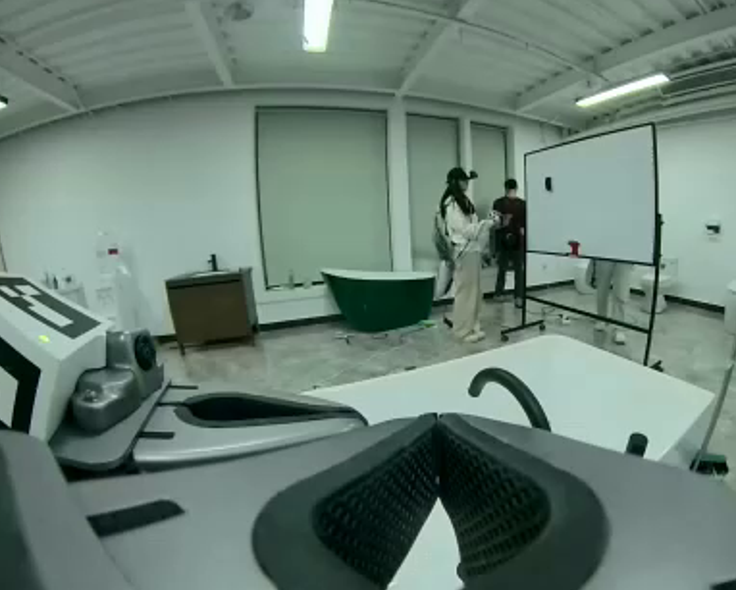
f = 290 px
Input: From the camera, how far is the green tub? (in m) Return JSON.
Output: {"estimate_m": 3.55}
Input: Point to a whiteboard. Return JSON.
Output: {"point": [590, 197]}
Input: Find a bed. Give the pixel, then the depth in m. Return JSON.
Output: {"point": null, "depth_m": null}
